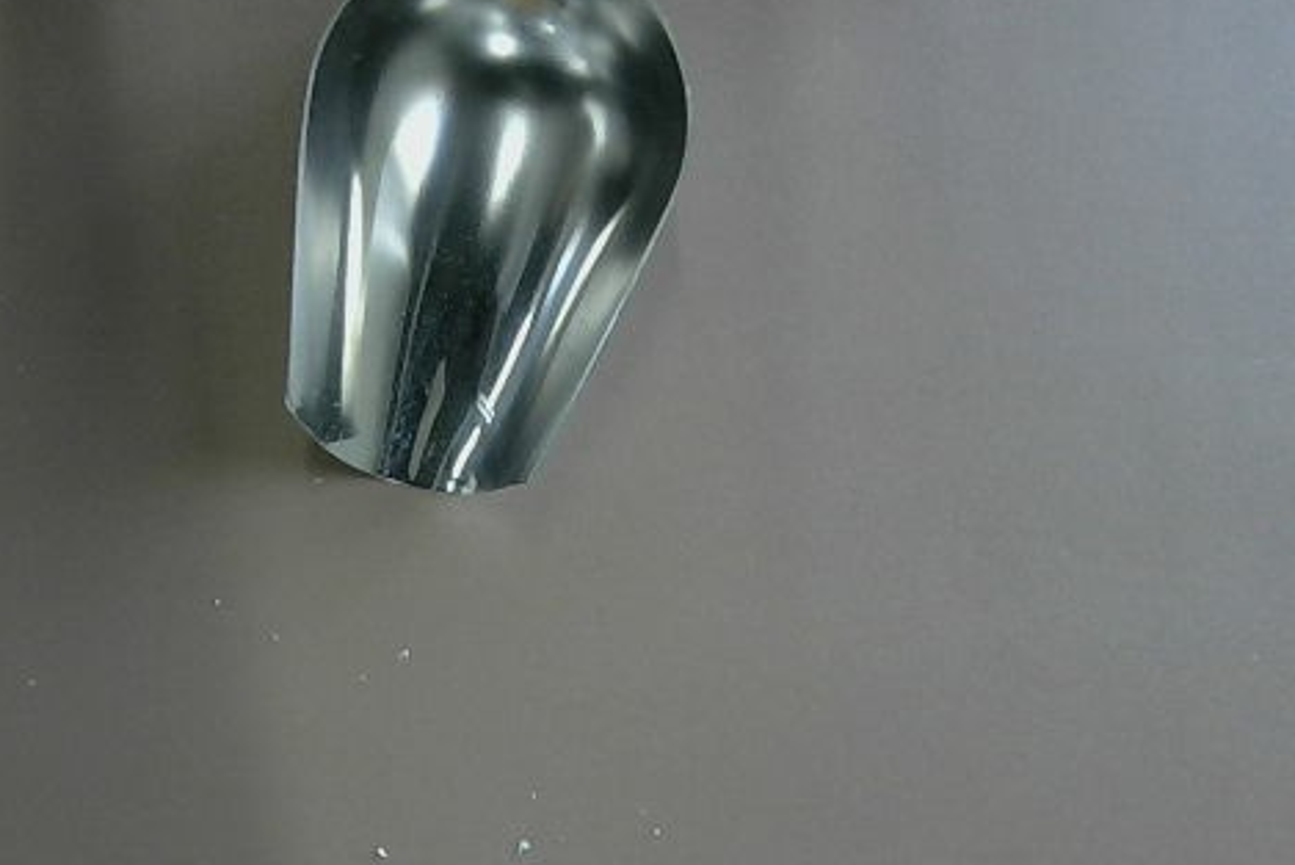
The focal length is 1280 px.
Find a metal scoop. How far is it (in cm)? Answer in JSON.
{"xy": [487, 216], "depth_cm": 33.4}
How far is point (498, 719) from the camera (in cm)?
35.7
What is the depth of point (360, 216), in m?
0.329
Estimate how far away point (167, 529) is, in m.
0.352
